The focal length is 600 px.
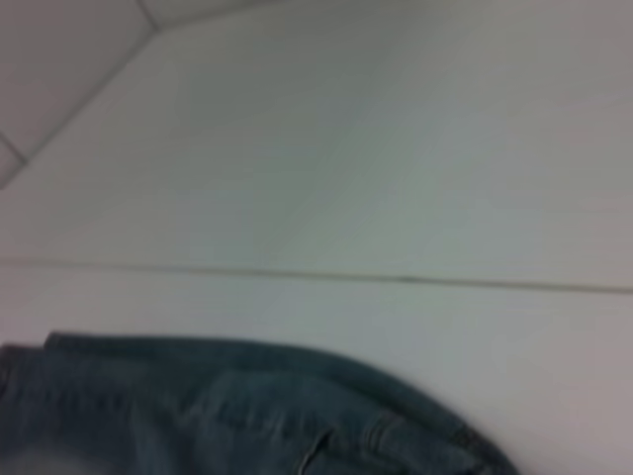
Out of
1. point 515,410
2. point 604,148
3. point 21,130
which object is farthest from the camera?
point 21,130

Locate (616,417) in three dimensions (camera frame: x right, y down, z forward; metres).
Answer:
(0.151, 0.092, 0.312)

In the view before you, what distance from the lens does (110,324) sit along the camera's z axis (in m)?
0.551

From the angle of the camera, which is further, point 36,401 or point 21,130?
point 21,130

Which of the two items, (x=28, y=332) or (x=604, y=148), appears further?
(x=28, y=332)

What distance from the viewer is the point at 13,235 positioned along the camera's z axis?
770mm

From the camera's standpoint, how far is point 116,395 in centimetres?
47.7

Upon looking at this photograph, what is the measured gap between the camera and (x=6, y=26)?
0.867m

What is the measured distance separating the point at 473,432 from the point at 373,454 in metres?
0.058

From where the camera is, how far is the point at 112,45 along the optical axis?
3.363 ft

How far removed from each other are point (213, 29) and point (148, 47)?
151 mm

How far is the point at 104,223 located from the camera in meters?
0.691

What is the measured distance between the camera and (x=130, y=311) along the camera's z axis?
1.814ft

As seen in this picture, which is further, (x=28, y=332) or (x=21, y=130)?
(x=21, y=130)

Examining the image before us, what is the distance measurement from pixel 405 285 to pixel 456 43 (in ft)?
1.096

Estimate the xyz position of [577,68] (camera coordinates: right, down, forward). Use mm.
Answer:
(222, -149, 528)

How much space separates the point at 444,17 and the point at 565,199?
0.356 m

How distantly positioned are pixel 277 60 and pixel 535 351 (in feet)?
1.907

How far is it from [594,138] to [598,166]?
0.111ft

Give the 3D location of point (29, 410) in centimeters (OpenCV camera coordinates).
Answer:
(-24.8, 14.5, 51.1)

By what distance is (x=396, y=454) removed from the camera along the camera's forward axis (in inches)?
13.35

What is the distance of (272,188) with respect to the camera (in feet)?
1.957

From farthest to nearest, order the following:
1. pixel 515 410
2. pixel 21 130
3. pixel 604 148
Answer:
pixel 21 130 > pixel 604 148 > pixel 515 410
